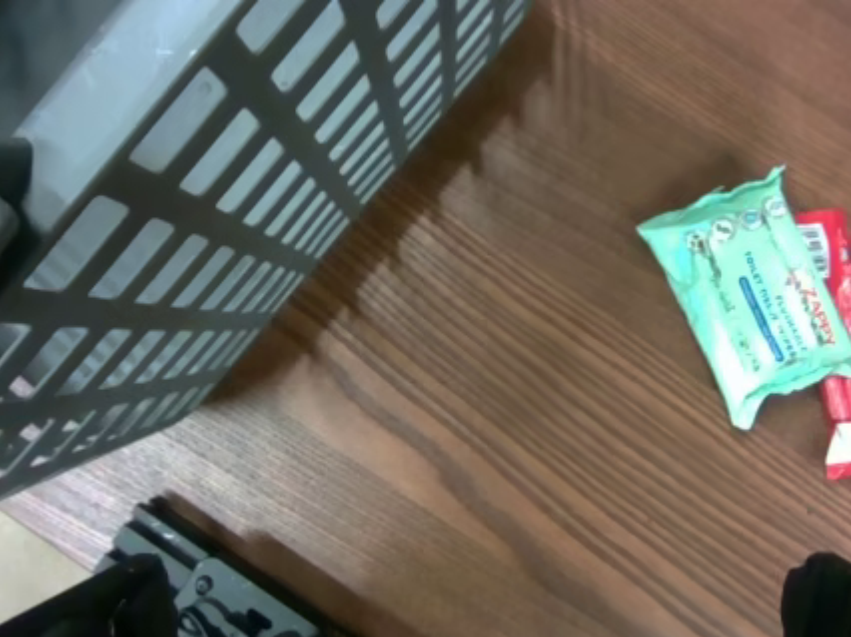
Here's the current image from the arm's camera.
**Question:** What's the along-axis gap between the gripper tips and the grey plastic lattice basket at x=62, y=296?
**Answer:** approximately 73 millimeters

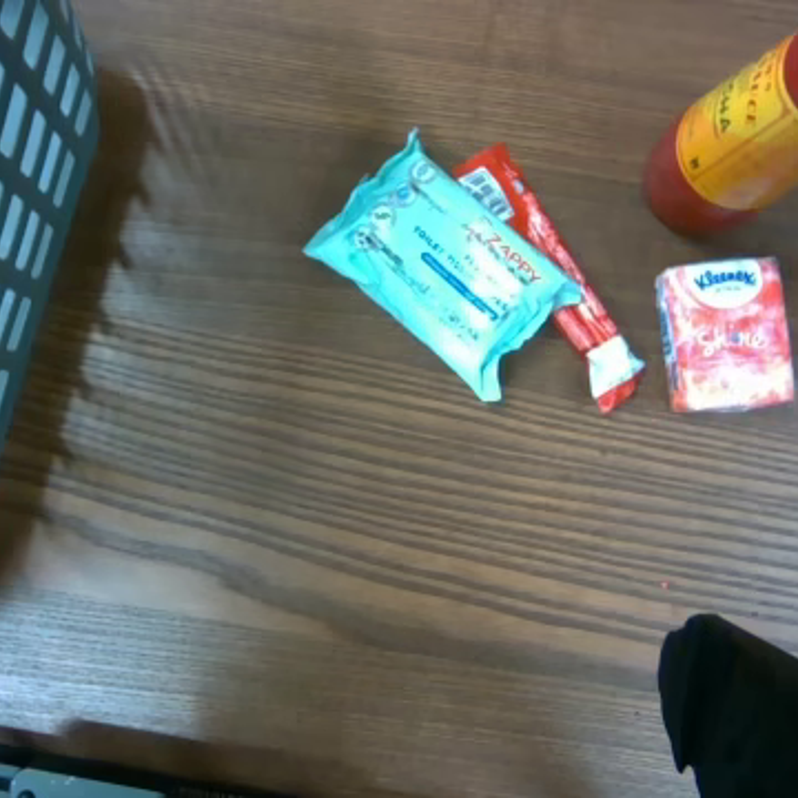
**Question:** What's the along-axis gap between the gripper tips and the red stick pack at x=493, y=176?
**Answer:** approximately 326 millimeters

